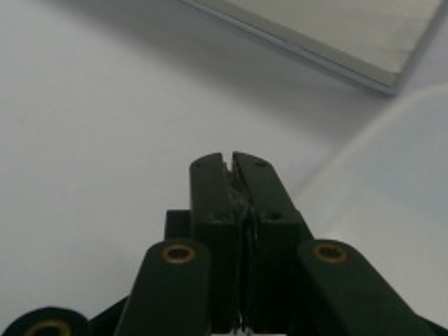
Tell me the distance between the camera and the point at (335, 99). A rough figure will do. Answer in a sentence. It's 9 in away.
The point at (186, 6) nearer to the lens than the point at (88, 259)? no
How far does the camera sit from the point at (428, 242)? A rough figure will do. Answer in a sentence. Its depth is about 7 in.
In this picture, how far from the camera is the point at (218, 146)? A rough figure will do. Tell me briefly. Approximately 8 in.
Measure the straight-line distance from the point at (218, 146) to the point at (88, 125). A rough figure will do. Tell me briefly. roughly 3 in
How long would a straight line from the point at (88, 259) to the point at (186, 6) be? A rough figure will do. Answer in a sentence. I get 6 in.
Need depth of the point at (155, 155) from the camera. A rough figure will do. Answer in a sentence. Its depth is about 8 in.
